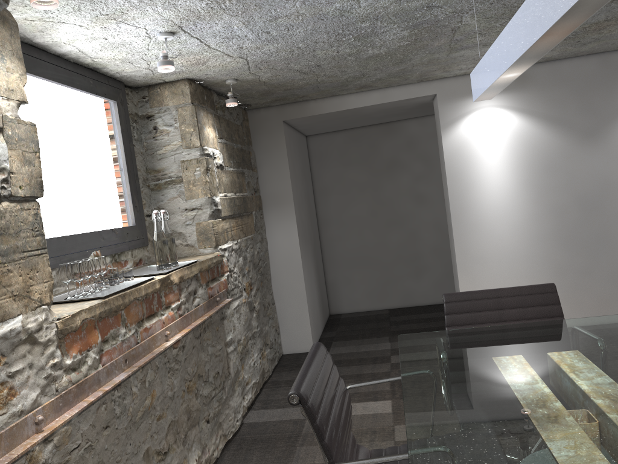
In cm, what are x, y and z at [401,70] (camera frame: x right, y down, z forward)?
(67, -116, 386)

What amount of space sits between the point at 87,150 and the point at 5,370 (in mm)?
1528

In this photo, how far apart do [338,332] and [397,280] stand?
3.49 feet

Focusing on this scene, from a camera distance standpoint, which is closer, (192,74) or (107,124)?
(107,124)

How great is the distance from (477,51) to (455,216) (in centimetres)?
138

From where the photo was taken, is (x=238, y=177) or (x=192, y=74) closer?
(x=192, y=74)

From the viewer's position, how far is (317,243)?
226 inches

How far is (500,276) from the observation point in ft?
14.5

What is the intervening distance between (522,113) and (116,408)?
371 centimetres

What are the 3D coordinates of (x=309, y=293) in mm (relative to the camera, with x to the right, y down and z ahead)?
(8, 556, 4855)

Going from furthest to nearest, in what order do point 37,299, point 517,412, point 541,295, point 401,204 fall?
point 401,204 → point 541,295 → point 37,299 → point 517,412

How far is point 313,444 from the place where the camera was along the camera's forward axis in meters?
2.92

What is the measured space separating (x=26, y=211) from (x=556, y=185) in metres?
3.91

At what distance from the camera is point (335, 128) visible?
5616mm

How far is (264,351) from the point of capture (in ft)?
13.4

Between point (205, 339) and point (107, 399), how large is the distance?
3.53ft

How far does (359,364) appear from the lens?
4.17 meters

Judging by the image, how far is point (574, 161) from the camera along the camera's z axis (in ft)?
14.0

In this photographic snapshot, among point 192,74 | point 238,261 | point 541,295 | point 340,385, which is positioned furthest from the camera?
point 238,261

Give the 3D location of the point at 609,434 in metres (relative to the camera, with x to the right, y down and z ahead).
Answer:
(0.69, 0.46, 1.22)

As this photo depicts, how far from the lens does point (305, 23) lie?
2529 mm

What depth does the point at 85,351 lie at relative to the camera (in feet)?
5.87

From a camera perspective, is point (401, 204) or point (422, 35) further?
point (401, 204)
